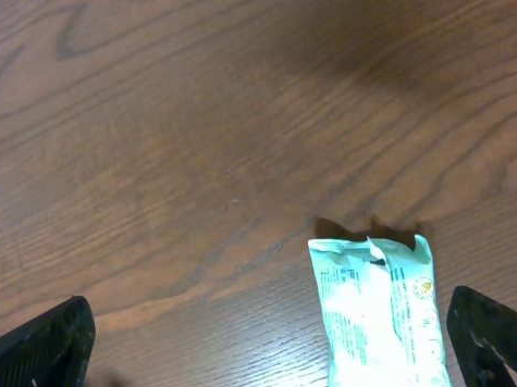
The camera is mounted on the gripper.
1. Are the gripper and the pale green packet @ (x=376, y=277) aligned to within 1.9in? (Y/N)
N
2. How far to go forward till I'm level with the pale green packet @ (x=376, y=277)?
~10.7cm
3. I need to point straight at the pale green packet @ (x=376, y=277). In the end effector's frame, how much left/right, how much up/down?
right: 7.0cm, down: 6.7cm
